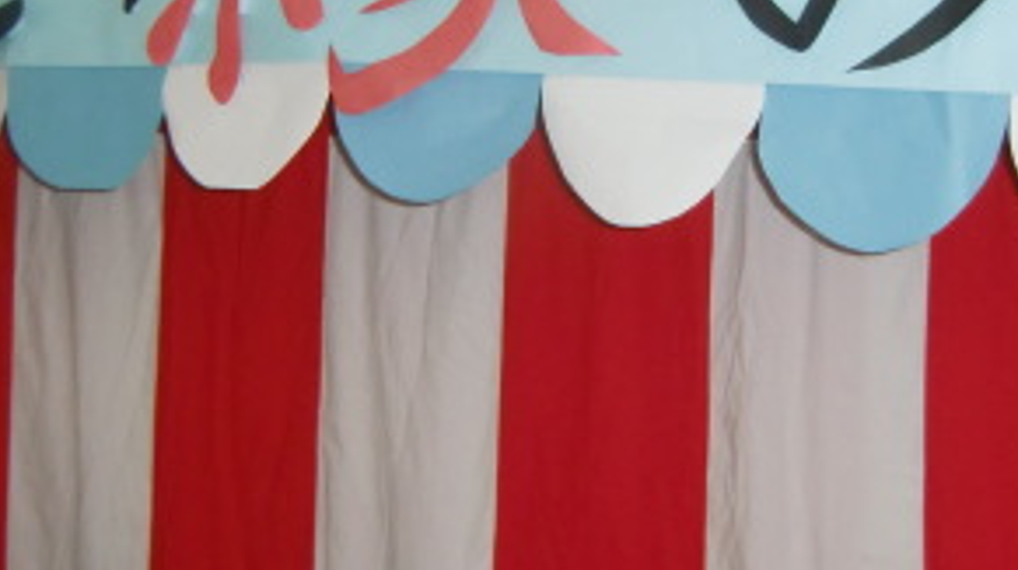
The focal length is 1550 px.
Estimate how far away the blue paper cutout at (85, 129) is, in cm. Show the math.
Endpoints: (7, 129), (159, 129)
Real size: about 30.9 cm
Apparent size = 159 - 7 = 152 px
Depth = focal length * real size / apparent size = 1550 * 30.9 / 152 = 315.1 cm
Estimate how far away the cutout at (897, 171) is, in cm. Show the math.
Endpoints: (755, 152), (996, 163)
Real size: about 38.9 cm
Apparent size = sqrt((996 - 755)^2 + (163 - 152)^2) = 241 px
Depth = focal length * real size / apparent size = 1550 * 38.9 / 241 = 250.2 cm
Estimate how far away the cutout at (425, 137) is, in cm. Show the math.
Endpoints: (347, 155), (539, 81)
Real size: about 37.6 cm
Apparent size = sqrt((539 - 347)^2 + (155 - 81)^2) = 206 px
Depth = focal length * real size / apparent size = 1550 * 37.6 / 206 = 282.9 cm
